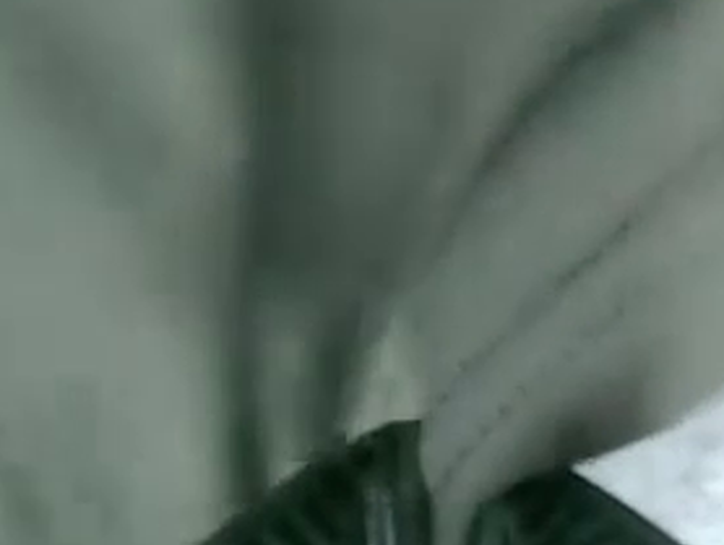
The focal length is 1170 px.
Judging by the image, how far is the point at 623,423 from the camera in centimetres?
13.2

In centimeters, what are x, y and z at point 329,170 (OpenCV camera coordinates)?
(-0.4, -1.2, 13.5)

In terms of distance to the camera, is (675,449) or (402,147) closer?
(402,147)

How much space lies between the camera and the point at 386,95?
131mm

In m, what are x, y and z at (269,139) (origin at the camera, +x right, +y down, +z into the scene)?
(-0.010, -0.015, 0.135)

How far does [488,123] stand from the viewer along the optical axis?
0.13 m

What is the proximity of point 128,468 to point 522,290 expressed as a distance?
0.06 m

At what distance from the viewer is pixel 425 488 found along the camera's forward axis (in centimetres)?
12.4

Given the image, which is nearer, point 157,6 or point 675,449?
point 157,6

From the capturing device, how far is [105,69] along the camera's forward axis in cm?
13.2

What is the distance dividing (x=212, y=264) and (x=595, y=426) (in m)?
0.05

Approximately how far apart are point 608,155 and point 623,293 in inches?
0.61

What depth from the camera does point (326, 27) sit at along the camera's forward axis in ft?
0.42

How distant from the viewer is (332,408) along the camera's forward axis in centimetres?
14.6

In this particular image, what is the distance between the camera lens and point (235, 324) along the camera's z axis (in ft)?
0.47

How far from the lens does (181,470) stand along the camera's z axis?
5.92 inches

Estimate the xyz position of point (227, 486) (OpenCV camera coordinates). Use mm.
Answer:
(-17, 27, 151)

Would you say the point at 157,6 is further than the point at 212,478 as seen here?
No

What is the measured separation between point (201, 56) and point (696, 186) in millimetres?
56

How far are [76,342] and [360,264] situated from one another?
35mm

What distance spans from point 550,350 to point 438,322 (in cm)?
1.4
